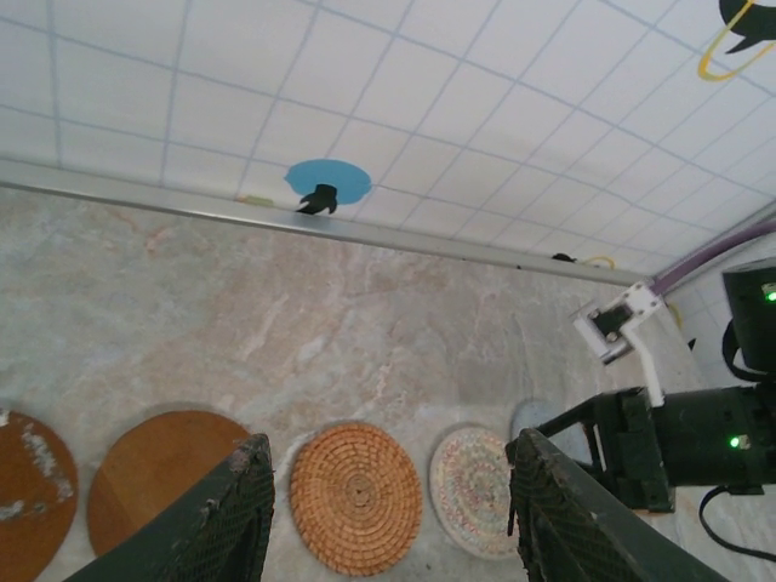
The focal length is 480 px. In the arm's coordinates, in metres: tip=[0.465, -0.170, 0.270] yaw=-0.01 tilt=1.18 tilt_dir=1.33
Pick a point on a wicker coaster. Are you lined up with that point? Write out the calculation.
Wicker coaster: pixel (357, 502)
Spot straight below the gripper: (183, 581)
Gap right in the image ≈ 0.108 m
Gap up in the image ≈ 0.055 m
Image right, in the arm's axes = (cos(yaw), sin(yaw)) = (cos(-0.01), sin(-0.01)) = (1.000, -0.010)
Image up, in the arm's axes = (-sin(yaw), cos(yaw)) = (0.010, 1.000)
Move = gap right · image right + gap up · image up = 0.108 · (1.000, -0.010) + 0.055 · (0.010, 1.000) = (0.109, 0.054) m
Goal = tip + move = (0.465, -0.170) + (0.109, 0.054) = (0.574, -0.116) m
Distance to move = √(0.109² + 0.054²) = 0.122 m
Lined up (within 0.02 m)? 0.122 ≥ 0.02, so no
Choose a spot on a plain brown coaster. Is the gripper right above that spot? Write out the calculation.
Plain brown coaster: pixel (158, 461)
Spot straight below the gripper: (183, 581)
Gap right in the image ≈ -0.032 m
Gap up in the image ≈ 0.064 m
Image right, in the arm's axes = (cos(yaw), sin(yaw)) = (cos(-0.01), sin(-0.01)) = (1.000, -0.010)
Image up, in the arm's axes = (-sin(yaw), cos(yaw)) = (0.010, 1.000)
Move = gap right · image right + gap up · image up = -0.032 · (1.000, -0.010) + 0.064 · (0.010, 1.000) = (-0.031, 0.064) m
Goal = tip + move = (0.465, -0.170) + (-0.031, 0.064) = (0.434, -0.106) m
Distance to move = √((-0.031)² + 0.064²) = 0.071 m
Lined up (within 0.02 m)? 0.071 ≥ 0.02, so no
